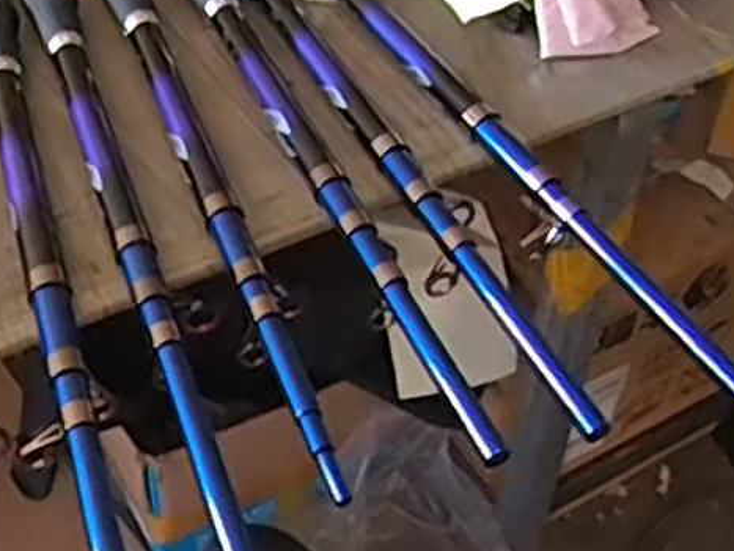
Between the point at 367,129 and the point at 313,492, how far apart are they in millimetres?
595

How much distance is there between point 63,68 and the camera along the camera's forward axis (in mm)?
568

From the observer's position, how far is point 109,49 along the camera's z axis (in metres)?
0.600

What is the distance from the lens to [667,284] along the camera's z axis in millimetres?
1091

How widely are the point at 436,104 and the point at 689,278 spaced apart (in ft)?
1.976

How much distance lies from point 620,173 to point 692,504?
772 mm

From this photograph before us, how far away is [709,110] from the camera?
1.164 meters

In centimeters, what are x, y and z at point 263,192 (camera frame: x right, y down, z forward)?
(-5.3, -4.3, 52.7)

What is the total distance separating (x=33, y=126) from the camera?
21.77 inches

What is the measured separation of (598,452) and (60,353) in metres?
0.958

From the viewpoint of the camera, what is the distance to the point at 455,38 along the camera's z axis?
0.624 metres

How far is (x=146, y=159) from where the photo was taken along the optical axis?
53.9 cm

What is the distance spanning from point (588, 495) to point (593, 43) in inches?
33.28

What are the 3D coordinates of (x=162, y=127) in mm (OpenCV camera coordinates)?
(-110, -80, 549)

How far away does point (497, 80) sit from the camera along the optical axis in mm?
606

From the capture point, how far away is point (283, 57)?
595 millimetres

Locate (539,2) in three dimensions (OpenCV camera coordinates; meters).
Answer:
(0.100, -0.159, 0.600)

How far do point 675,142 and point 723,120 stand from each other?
0.283ft
